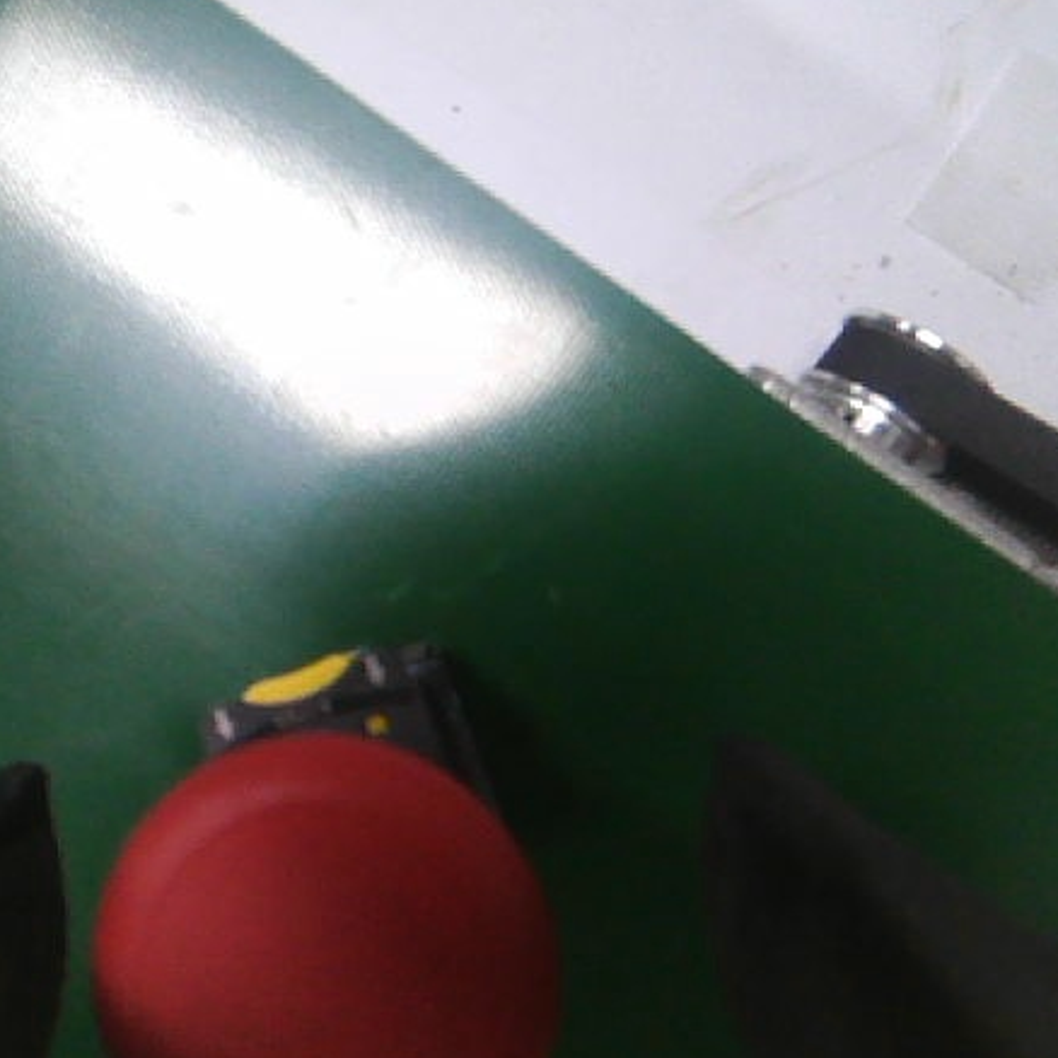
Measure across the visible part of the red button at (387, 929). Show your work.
Actual size ≈ 4.2 cm
Edges: (95, 929), (554, 929)
Apparent size = 554 - 95 = 459 px
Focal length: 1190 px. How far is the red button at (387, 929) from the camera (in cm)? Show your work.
Distance from the camera = focal length × actual size / apparent size = 1190 × 4.2 / 459 = 10.9 cm
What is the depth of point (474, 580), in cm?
16.6
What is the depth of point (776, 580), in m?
0.16
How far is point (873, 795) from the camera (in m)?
0.16
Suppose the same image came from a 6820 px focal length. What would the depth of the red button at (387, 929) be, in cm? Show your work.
Distance from the camera = focal length × actual size / apparent size = 6820 × 4.2 / 459 = 62.4 cm
